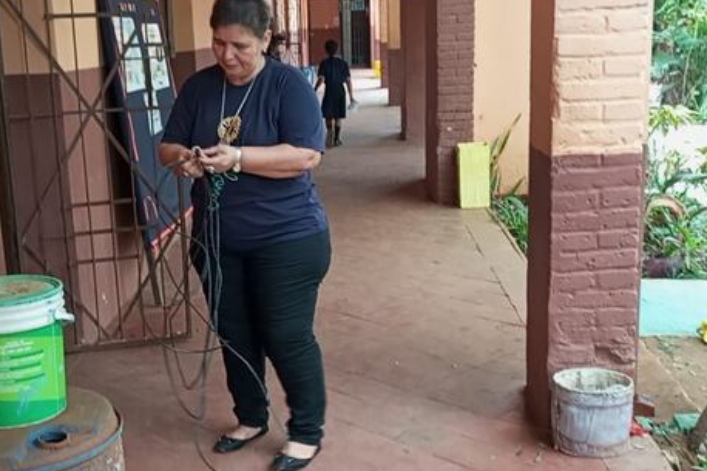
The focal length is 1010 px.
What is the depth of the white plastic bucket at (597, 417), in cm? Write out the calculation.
Edges: (592, 366), (592, 457)
Real size ≈ 33.0 cm
Size in pixels = 457 - 366 = 91 px
Depth = focal length × real size / size in pixels = 1010 × 33.0 / 91 = 366.3 cm
